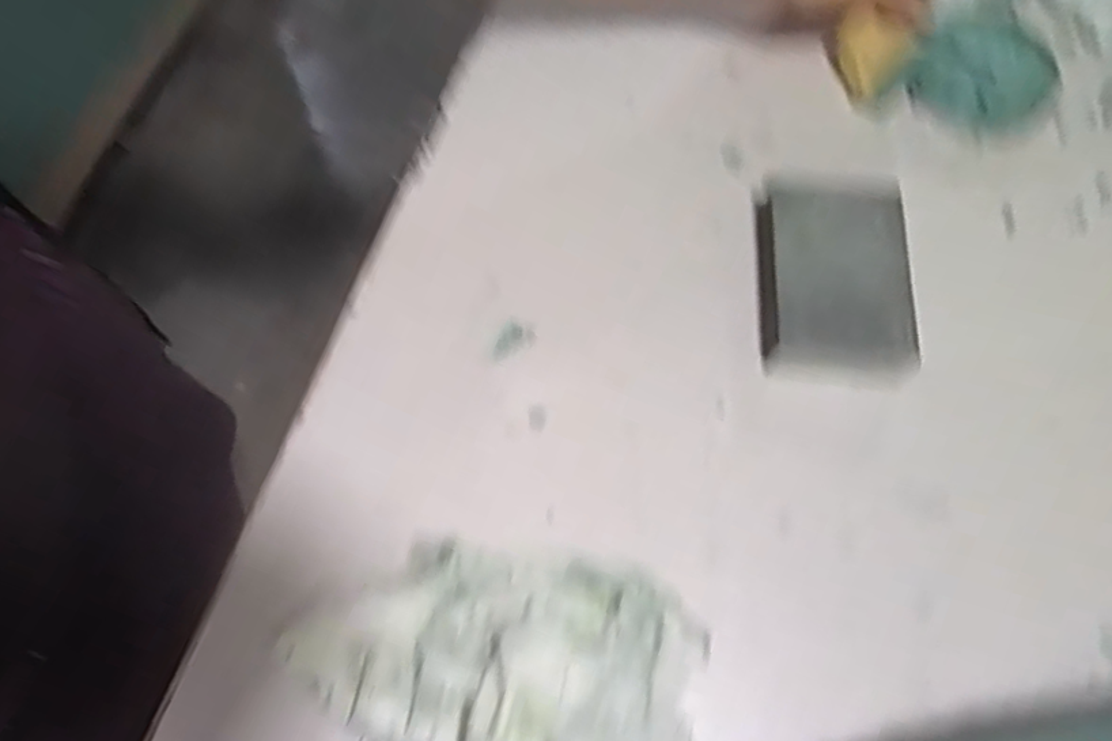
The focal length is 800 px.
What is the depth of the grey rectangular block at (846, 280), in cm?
40.4
